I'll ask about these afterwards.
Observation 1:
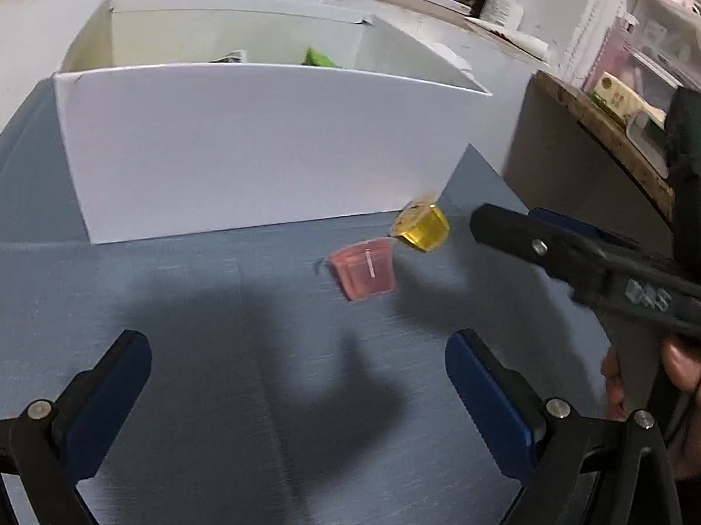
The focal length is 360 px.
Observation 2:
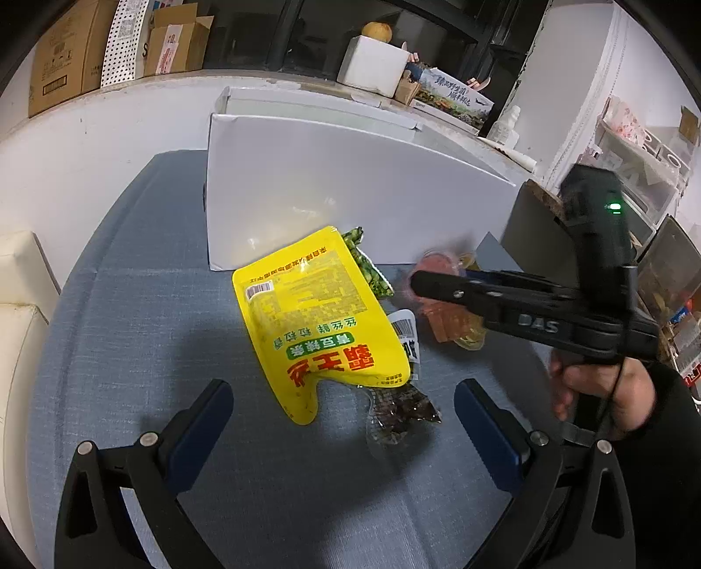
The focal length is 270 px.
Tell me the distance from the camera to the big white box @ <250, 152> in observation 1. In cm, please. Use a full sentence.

The picture puts the big white box @ <250, 152> in observation 1 at a depth of 20.0 cm.

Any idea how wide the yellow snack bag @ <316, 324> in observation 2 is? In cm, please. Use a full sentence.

The breadth of the yellow snack bag @ <316, 324> in observation 2 is about 8.4 cm.

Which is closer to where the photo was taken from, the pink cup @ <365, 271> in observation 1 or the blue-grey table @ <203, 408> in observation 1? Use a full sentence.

Of the pink cup @ <365, 271> in observation 1 and the blue-grey table @ <203, 408> in observation 1, the shallower in depth is the blue-grey table.

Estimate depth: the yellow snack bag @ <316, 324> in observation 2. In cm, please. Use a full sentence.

Relative to the camera, the yellow snack bag @ <316, 324> in observation 2 sits at a depth of 15.8 cm.

